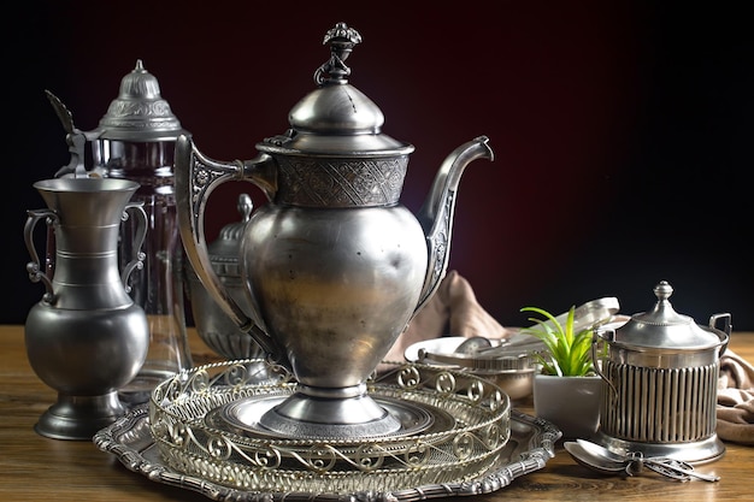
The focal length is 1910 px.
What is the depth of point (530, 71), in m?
2.092
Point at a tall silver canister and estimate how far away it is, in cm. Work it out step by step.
Position in the image: (663, 384)
Edge pixels: (658, 454), (665, 283)
Size in the image = sqrt((665 - 658)^2 + (454 - 283)^2) = 171 px
True size ≈ 13.1 cm
Distance from the camera = focal length * true size / size in the image = 1910 * 13.1 / 171 = 146.3 cm
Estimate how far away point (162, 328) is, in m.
1.689
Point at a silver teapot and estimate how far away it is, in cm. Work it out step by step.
Position in the image: (328, 247)
Edge pixels: (324, 435), (339, 23)
Size in the image = sqrt((339 - 324)^2 + (435 - 23)^2) = 412 px
True size ≈ 30.1 cm
Distance from the camera = focal length * true size / size in the image = 1910 * 30.1 / 412 = 139.5 cm
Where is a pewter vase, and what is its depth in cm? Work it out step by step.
Position in the image: (84, 305)
Edge pixels: (82, 437), (87, 179)
Size in the image = sqrt((87 - 82)^2 + (437 - 179)^2) = 258 px
True size ≈ 20.5 cm
Distance from the camera = focal length * true size / size in the image = 1910 * 20.5 / 258 = 151.8 cm
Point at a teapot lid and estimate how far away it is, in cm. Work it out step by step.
Position in the image: (335, 112)
Edge pixels: (329, 155), (347, 25)
Size in the image = sqrt((347 - 329)^2 + (155 - 25)^2) = 131 px
True size ≈ 9.6 cm
Distance from the camera = focal length * true size / size in the image = 1910 * 9.6 / 131 = 140.0 cm
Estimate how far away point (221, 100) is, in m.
2.095
